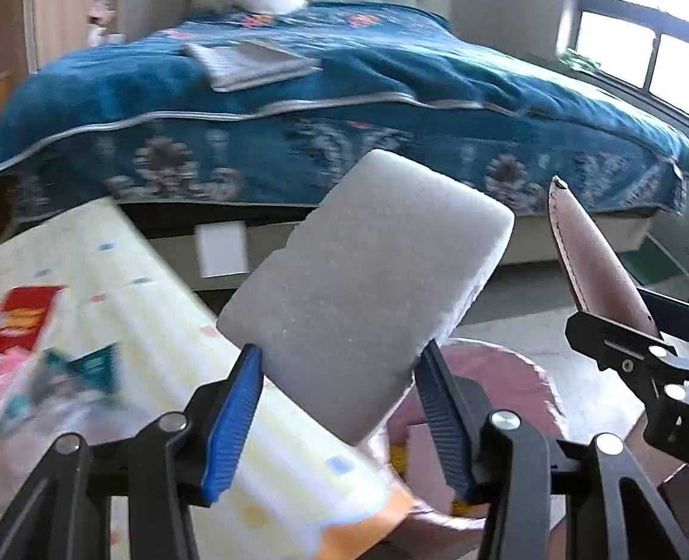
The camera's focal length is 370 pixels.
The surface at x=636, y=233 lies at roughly 92.4 cm from the camera.
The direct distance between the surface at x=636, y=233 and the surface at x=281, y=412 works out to 123.5 cm.
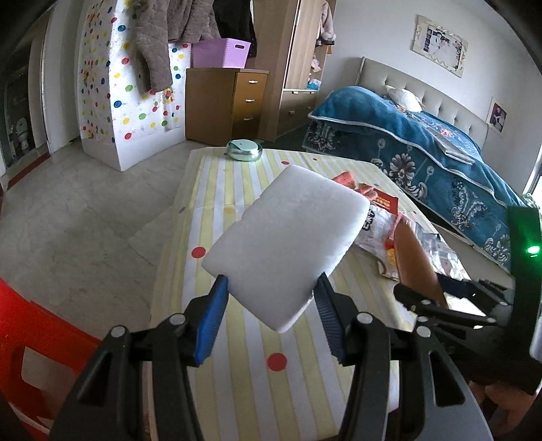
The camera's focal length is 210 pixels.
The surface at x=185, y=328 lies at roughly 6.8 cm from the camera.
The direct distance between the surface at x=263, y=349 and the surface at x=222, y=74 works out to 138.9 cm.
